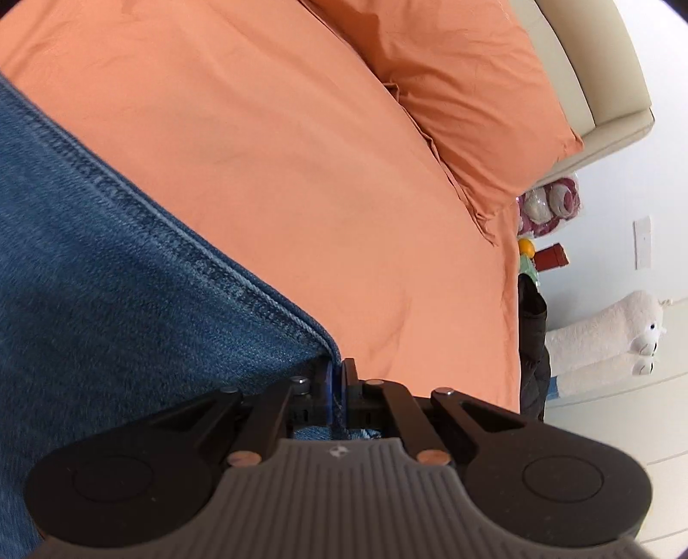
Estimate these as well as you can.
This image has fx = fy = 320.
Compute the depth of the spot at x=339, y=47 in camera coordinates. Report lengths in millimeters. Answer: 343
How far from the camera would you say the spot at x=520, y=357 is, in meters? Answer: 0.561
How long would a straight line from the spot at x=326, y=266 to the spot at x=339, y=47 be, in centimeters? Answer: 33.8
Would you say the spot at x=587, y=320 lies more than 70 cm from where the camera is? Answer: yes
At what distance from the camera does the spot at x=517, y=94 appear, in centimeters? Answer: 42.4
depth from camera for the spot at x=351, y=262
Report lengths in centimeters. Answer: 23.9
